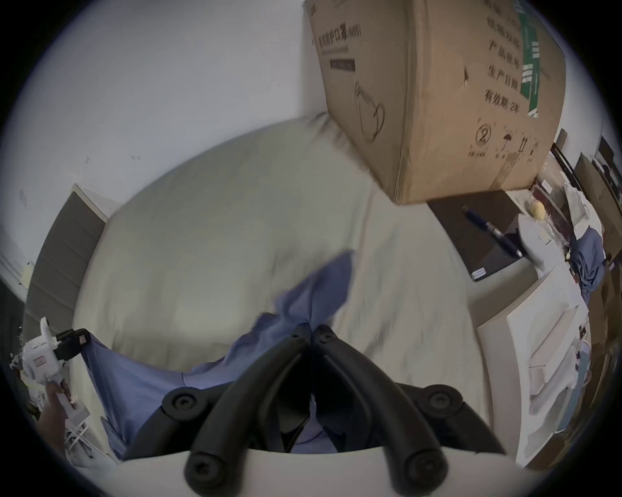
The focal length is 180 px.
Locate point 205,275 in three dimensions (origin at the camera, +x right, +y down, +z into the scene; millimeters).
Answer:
(-183, 46, 286)

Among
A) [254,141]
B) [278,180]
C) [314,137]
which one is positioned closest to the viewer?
[278,180]

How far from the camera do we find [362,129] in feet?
1.102

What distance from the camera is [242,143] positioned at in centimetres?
57.5

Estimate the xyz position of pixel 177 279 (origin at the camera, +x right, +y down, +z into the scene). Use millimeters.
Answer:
(-258, 59, 294)

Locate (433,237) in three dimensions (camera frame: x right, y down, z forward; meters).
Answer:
(0.193, -0.017, 0.248)

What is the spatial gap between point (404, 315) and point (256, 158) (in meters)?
0.513

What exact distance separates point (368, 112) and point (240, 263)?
0.362 metres

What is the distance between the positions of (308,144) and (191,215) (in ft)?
1.184

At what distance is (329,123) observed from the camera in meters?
0.530

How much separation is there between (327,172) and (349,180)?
0.056m

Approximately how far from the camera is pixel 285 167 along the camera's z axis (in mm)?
411

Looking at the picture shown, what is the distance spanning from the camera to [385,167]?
0.292m

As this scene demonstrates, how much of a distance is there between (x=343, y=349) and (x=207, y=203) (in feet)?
1.487

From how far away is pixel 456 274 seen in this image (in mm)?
210

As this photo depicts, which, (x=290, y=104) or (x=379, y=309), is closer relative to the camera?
(x=379, y=309)

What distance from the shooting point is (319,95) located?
1.865 ft

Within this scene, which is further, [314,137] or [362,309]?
[314,137]

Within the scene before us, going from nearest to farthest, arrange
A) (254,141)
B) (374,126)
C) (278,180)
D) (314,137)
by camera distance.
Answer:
1. (374,126)
2. (278,180)
3. (314,137)
4. (254,141)

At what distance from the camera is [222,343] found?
21.8 centimetres

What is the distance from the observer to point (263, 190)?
37.8cm

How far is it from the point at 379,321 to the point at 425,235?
0.155 m

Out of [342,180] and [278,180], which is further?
[278,180]
